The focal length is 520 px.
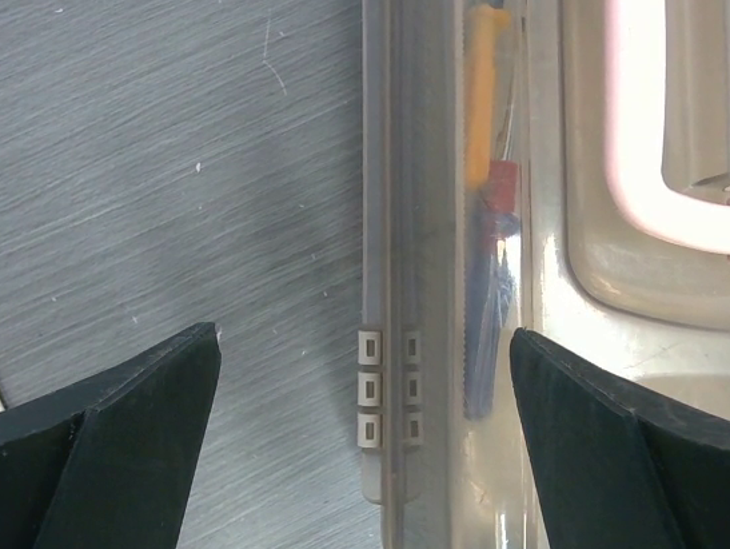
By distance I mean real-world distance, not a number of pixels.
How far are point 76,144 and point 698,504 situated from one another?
395 mm

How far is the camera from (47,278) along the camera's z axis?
1.156ft

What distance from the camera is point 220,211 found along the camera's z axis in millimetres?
361

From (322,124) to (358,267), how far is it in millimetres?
103

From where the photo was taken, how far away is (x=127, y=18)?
362mm

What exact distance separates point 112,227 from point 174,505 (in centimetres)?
28.4

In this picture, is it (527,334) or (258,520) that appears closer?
(527,334)

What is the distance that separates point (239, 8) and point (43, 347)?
0.880 ft

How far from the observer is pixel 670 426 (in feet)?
0.254

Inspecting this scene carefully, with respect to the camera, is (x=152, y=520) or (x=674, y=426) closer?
(x=674, y=426)

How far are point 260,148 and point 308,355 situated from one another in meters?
0.147

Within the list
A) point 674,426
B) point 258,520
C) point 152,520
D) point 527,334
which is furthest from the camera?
point 258,520

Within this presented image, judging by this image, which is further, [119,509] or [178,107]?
[178,107]

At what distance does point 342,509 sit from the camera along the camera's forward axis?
1.169ft

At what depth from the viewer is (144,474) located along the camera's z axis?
0.101 meters

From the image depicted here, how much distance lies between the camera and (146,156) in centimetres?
35.9

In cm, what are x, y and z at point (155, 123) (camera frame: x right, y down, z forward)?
(-14.4, -10.4, 36.1)

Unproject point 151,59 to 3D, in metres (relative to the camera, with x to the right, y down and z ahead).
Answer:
(-0.148, -0.149, 0.362)

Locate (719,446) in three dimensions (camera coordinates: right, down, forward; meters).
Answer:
(0.045, 0.022, 0.065)

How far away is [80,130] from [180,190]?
79mm

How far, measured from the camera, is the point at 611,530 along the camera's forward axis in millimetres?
87

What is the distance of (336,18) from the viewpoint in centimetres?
37.1

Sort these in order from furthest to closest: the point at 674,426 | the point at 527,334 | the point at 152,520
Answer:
1. the point at 527,334
2. the point at 152,520
3. the point at 674,426
